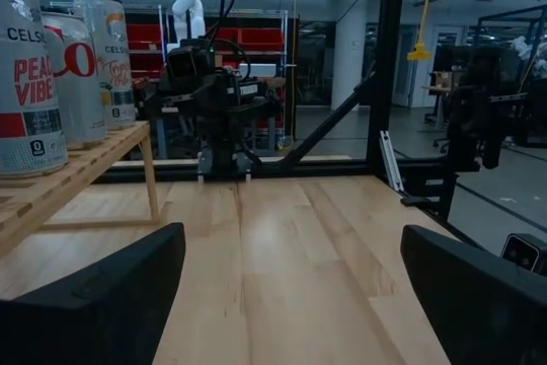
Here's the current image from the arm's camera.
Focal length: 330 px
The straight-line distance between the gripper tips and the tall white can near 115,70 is 39.7cm.
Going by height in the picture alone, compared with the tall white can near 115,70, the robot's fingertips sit lower.
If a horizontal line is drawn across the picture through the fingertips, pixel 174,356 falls below it.
